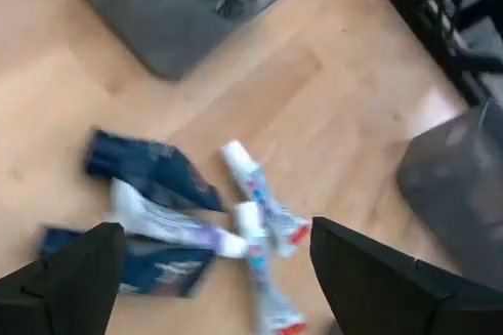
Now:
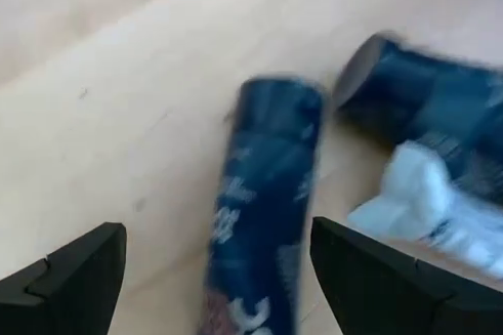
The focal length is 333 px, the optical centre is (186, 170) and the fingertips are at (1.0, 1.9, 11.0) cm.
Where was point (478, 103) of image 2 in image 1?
[147, 158]
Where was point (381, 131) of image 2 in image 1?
[102, 176]
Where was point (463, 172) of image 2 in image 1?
[151, 193]
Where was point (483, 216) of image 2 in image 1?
[165, 214]
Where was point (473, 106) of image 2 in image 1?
[144, 159]
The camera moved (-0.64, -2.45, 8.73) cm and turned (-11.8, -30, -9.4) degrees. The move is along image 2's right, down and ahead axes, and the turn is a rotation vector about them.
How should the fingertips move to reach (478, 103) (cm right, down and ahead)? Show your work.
In image 1: (147, 158)
Lens distortion: small
With the camera's turn undone = (147, 158) rotated by (11.8, 30, 9.4) degrees = (340, 91)
Shift in x = 340 − 478 = -138 px
Pixels from centre = 340 − 186 = 154 px
Depth = (focal length × move right − pixels from centre × move ahead) / shift = (333 × (-0.64) − 154 × 8.73) / (-138) = (-213.12 − 1344.42) / (-138) = -1557.54 / (-138) = 11.3 cm
Right of the camera ≈ 10.1 cm
Down from the camera ≈ -2.3 cm
From the fingertips = (right, down, depth) − fingertips = (10.1, -2.3, 11.3) − (1.0, 1.9, 11.0) = (9.1, -4.2, 0.3) cm
Between the fingers? no
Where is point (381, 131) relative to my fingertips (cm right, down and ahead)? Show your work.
In image 1: (102, 176)
Lens distortion: small
With the camera's turn undone = (102, 176) rotated by (11.8, 30, 9.4) degrees = (287, 106)
Shift in x = 287 − 381 = -94 px
Pixels from centre = 287 − 186 = 101 px
Depth = (focal length × move right − pixels from centre × move ahead) / shift = (333 × (-0.64) − 101 × 8.73) / (-94) = (-213.12 − 881.73) / (-94) = -1094.85 / (-94) = 11.6 cm
Right of the camera = (x − centre x) × depth / focal length = (381 − 186) × 11.6 / 333 = 6.8 cm
Down from the camera = (y − centre y) × depth / focal length = (131 − 170) × 11.6 / 333 = -1.4 cm
From the fingertips = (right, down, depth) − fingertips = (6.8, -1.4, 11.6) − (1.0, 1.9, 11.0) = (5.8, -3.3, 0.6) cm
Between the fingers? no
